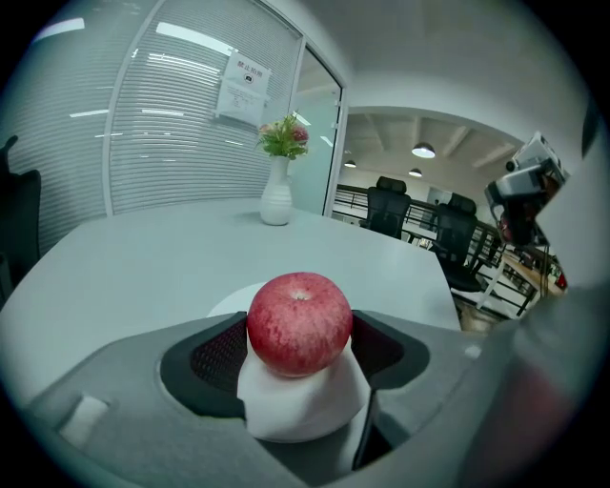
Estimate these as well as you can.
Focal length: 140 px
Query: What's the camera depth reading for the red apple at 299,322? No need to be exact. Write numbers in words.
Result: seven centimetres
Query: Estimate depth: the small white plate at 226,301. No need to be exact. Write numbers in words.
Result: fourteen centimetres
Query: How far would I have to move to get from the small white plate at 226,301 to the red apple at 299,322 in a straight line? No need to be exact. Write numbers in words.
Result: eleven centimetres
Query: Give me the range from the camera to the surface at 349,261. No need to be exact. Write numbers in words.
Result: twenty-eight centimetres
